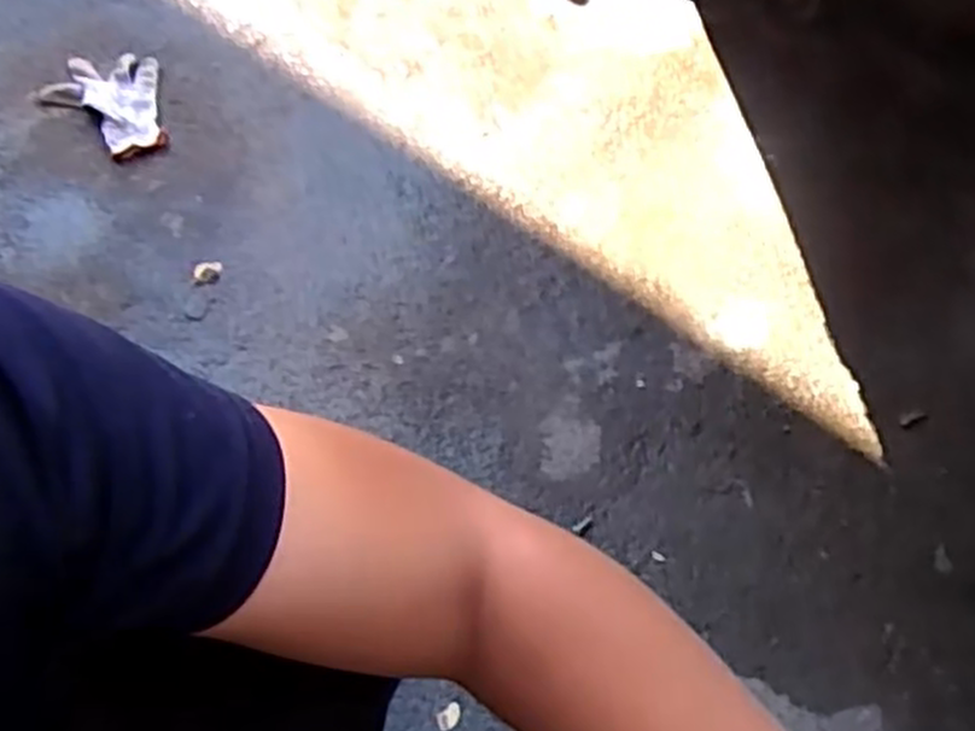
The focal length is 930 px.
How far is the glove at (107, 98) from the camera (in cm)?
110.7
